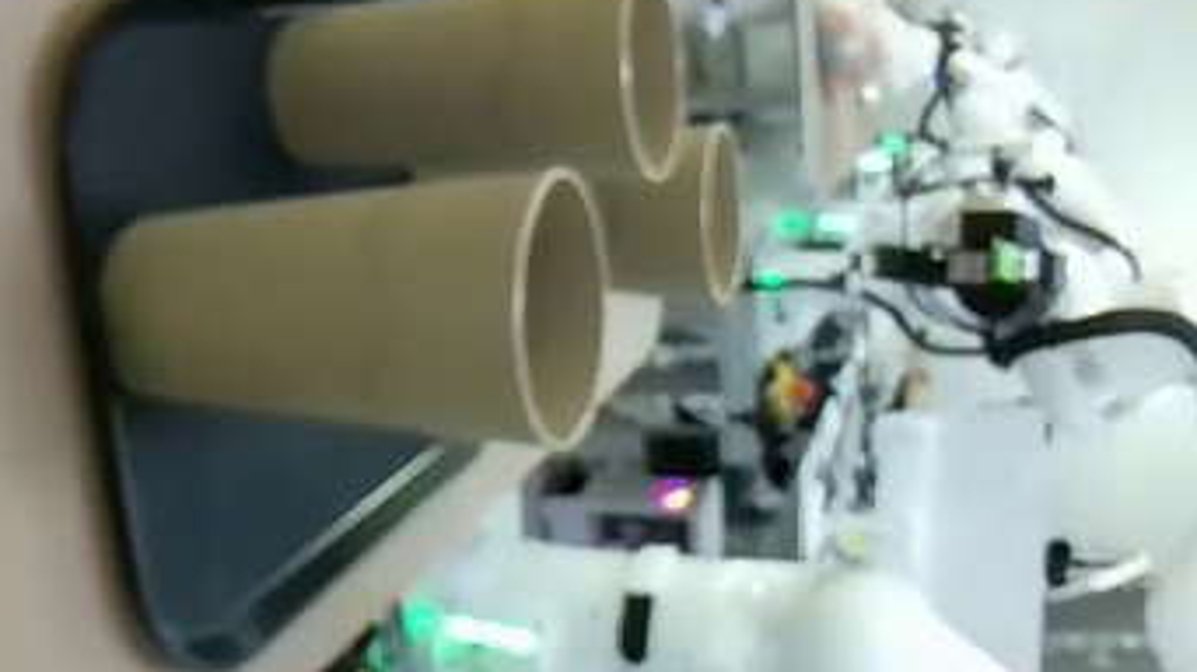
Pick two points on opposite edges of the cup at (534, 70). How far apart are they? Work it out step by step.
True span ≈ 17.2 cm
Edges: (271, 70), (684, 70)
Apparent span = 684 − 271 = 413 px
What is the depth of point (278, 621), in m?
0.520
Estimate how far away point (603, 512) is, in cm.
326.2
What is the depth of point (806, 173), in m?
2.136
